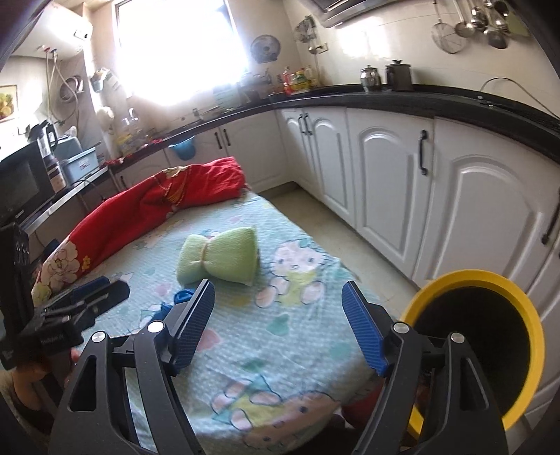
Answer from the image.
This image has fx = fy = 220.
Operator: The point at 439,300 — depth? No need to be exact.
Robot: I'd say 25 centimetres.
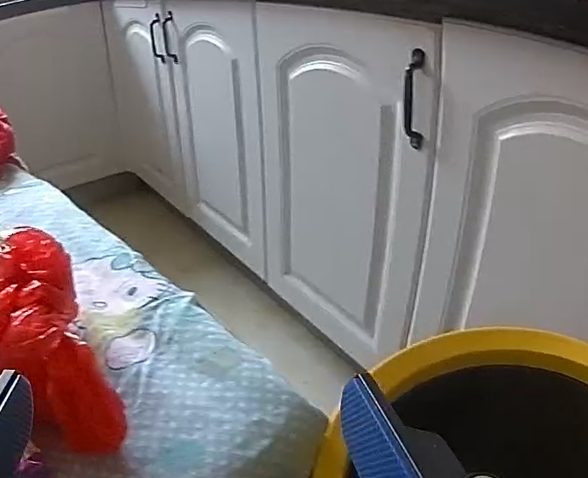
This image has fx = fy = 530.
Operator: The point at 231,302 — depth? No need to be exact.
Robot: I'd say 124 centimetres.
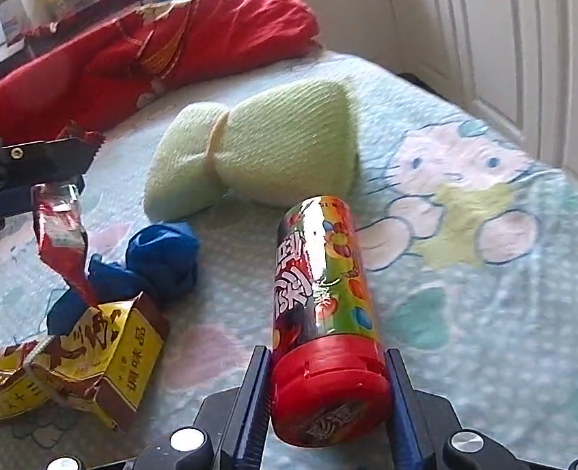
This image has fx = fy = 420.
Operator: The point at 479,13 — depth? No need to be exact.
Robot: I'd say 83 centimetres.
